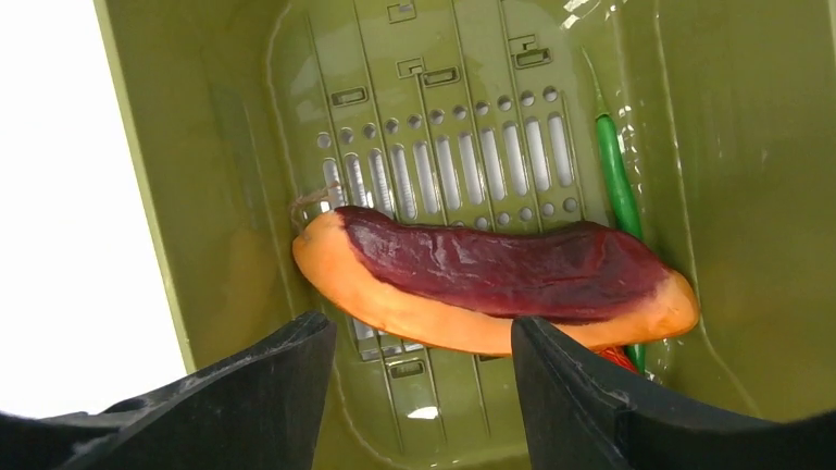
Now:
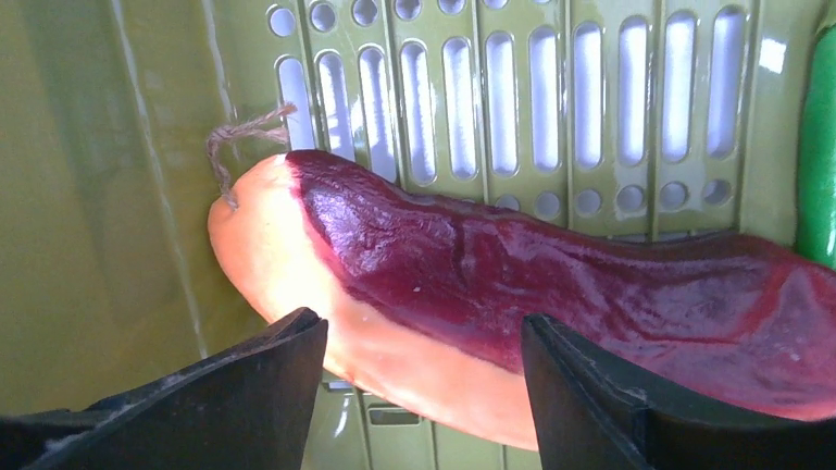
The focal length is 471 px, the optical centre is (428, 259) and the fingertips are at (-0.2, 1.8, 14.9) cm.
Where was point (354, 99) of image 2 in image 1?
[367, 177]
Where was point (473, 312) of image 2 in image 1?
[447, 281]
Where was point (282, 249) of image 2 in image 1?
[336, 259]
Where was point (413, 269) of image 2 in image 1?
[411, 261]
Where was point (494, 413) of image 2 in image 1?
[465, 334]
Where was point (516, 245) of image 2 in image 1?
[465, 241]
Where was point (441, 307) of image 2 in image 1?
[429, 280]
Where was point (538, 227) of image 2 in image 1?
[474, 231]
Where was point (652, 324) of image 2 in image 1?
[543, 273]
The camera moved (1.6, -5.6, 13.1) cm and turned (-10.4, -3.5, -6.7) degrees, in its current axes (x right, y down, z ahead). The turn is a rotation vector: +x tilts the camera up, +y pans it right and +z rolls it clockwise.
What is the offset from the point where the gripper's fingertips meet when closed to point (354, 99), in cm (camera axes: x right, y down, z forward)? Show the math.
Same point in image 1: (367, 177)
Lens distortion: small
Without the rotation = (367, 177) rotated by (10.4, 3.5, 6.7) degrees = (409, 81)
Parallax in x = 409 − 354 = 55 px
Pixels from centre = 409 − 428 = -19 px
Depth = (focal length × move right − pixels from centre × move ahead) ÷ parallax = (471 × 1.6 − (-19) × 13.1) ÷ 55 = (753.6 − (-248.9)) ÷ 55 = 1002.5 ÷ 55 = 18.2 cm
Right of the camera = (x − centre x) × depth ÷ focal length = (354 − 428) × 18.2 ÷ 471 = -2.9 cm
Down from the camera = (y − centre y) × depth ÷ focal length = (99 − 259) × 18.2 ÷ 471 = -6.2 cm
From the fingertips = (right, down, depth) − fingertips = (-2.9, -6.2, 18.2) − (-0.2, 1.8, 14.9) = (-2.7, -8.0, 3.3) cm
Would closing now pinch that exact spot? no
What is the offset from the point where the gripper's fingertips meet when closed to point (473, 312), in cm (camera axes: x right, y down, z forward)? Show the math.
Same point in image 1: (447, 281)
Lens distortion: small
Without the rotation = (447, 281) rotated by (10.4, 3.5, 6.7) degrees = (479, 199)
Parallax in y = 199 − 312 = -113 px
Pixels from centre = 199 − 259 = -60 px
Depth = (focal length × move down − pixels from centre × move ahead) ÷ parallax = (471 × (-5.6) − (-60) × 13.1) ÷ (-113) = (-2637.6 − (-786)) ÷ (-113) = -1851.6 ÷ (-113) = 16.4 cm
Right of the camera = (x − centre x) × depth ÷ focal length = (473 − 428) × 16.4 ÷ 471 = 1.6 cm
Down from the camera = (y − centre y) × depth ÷ focal length = (312 − 259) × 16.4 ÷ 471 = 1.8 cm
From the fingertips = (right, down, depth) − fingertips = (1.6, 1.8, 16.4) − (-0.2, 1.8, 14.9) = (1.8, 0.0, 1.5) cm
Would closing now pinch that exact spot? maybe
